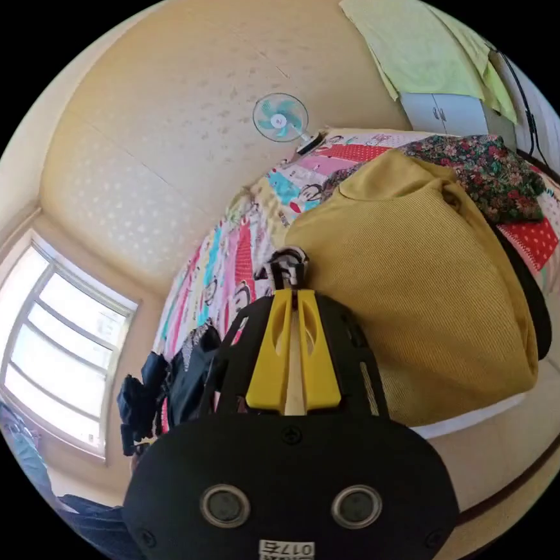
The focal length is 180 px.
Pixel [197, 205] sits 1.39 m from the camera.
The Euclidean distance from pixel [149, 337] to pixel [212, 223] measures 1.30 m.
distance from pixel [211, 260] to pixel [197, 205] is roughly 0.66 m
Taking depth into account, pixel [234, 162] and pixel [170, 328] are 1.27 m apart.
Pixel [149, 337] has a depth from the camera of 1.53 m.
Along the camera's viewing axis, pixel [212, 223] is 1.52 m out.
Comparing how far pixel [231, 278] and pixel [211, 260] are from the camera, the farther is pixel [211, 260].
